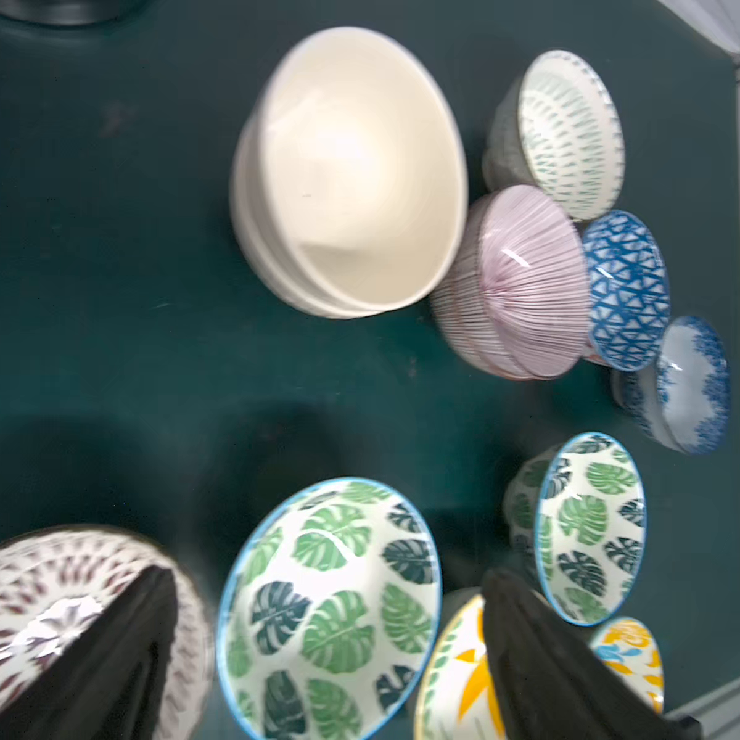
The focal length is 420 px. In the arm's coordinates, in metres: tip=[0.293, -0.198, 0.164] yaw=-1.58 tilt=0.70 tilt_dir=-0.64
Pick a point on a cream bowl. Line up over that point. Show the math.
Cream bowl: at (350, 152)
Going straight down, the gripper lands at: (210, 477)
Gap right in the image: about 0.052 m
Gap up in the image: about 0.152 m
Image right, in the arm's axes = (cos(yaw), sin(yaw)) = (cos(-1.58), sin(-1.58)) = (-0.009, -1.000)
Image up, in the arm's axes = (-sin(yaw), cos(yaw)) = (1.000, -0.009)
Move = gap right * image right + gap up * image up = 0.052 * (-0.009, -1.000) + 0.152 * (1.000, -0.009) = (0.152, -0.053) m
New position = tip + move = (0.293, -0.198) + (0.152, -0.053) = (0.445, -0.251) m
Length of the move = sqrt(0.152^2 + (-0.053)^2) = 0.161 m
Lined up to begin with (within 0.02 m)? 0.161 >= 0.02, so no
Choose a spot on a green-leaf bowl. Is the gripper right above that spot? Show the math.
Green-leaf bowl: at (333, 587)
Going straight down, the gripper lands at: (210, 477)
Gap right in the image: about 0.073 m
Gap up in the image: about -0.066 m
Image right, in the arm's axes = (cos(yaw), sin(yaw)) = (cos(-1.58), sin(-1.58)) = (-0.009, -1.000)
Image up, in the arm's axes = (-sin(yaw), cos(yaw)) = (1.000, -0.009)
Move = gap right * image right + gap up * image up = 0.073 * (-0.009, -1.000) + (-0.066) * (1.000, -0.009) = (-0.067, -0.072) m
New position = tip + move = (0.293, -0.198) + (-0.067, -0.072) = (0.226, -0.270) m
Length of the move = sqrt((-0.067)^2 + (-0.072)^2) = 0.098 m
Lined up (within 0.02 m)? 0.098 >= 0.02, so no
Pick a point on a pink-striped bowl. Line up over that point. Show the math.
Pink-striped bowl: at (510, 301)
Going straight down, the gripper lands at: (210, 477)
Gap right in the image: about 0.192 m
Gap up in the image: about 0.102 m
Image right, in the arm's axes = (cos(yaw), sin(yaw)) = (cos(-1.58), sin(-1.58)) = (-0.009, -1.000)
Image up, in the arm's axes = (-sin(yaw), cos(yaw)) = (1.000, -0.009)
Move = gap right * image right + gap up * image up = 0.192 * (-0.009, -1.000) + 0.102 * (1.000, -0.009) = (0.100, -0.193) m
New position = tip + move = (0.293, -0.198) + (0.100, -0.193) = (0.393, -0.391) m
Length of the move = sqrt(0.100^2 + (-0.193)^2) = 0.217 m
Lined up to begin with (within 0.02 m)? 0.217 >= 0.02, so no
